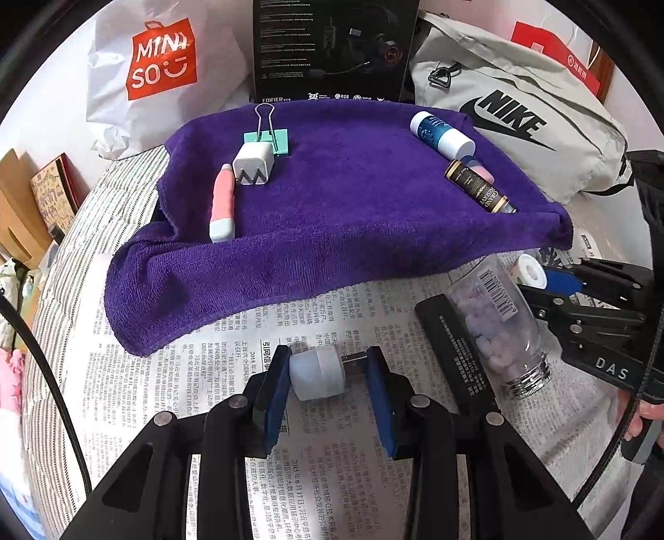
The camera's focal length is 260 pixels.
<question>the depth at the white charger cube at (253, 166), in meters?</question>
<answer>0.173</answer>
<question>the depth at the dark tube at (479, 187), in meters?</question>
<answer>0.190</answer>
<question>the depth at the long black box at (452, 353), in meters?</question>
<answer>0.123</answer>
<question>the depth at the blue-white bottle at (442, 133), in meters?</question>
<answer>0.216</answer>
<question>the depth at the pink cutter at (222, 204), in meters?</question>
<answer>0.159</answer>
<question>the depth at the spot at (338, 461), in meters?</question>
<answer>0.100</answer>
